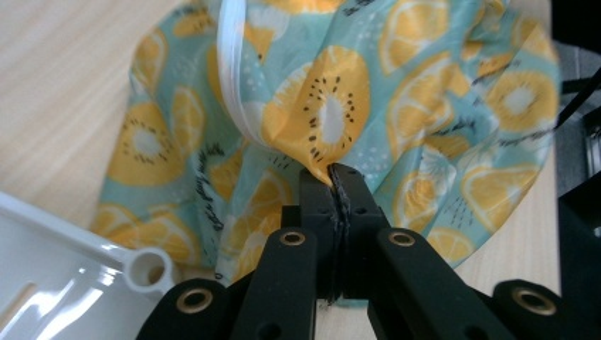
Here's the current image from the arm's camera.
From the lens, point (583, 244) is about 0.284m away.
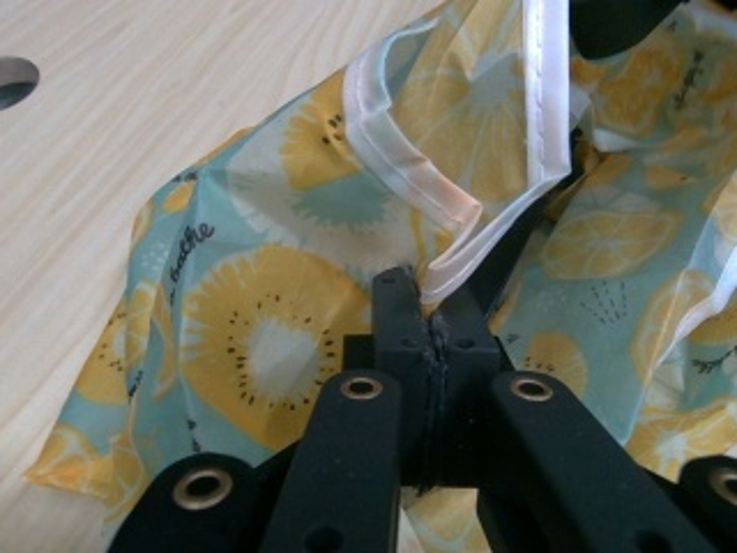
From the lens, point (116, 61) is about 0.300m away.
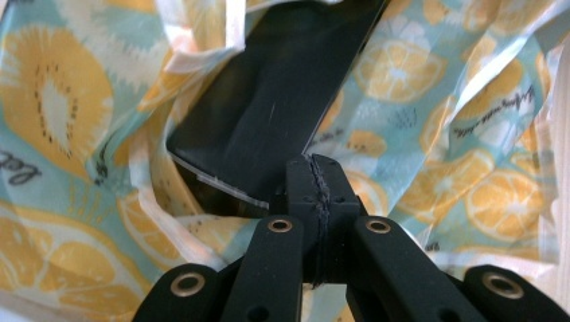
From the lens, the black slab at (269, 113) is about 0.129m away.
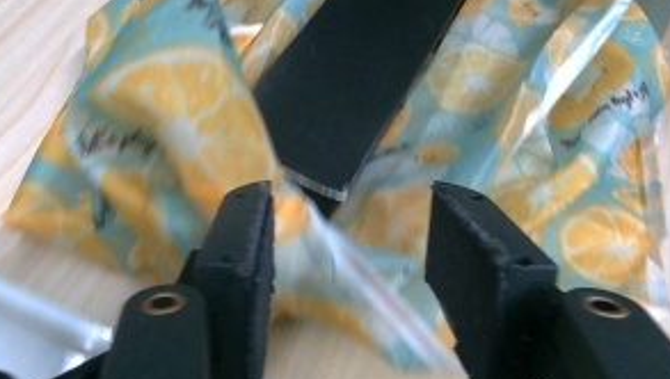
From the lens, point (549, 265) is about 0.075m away.
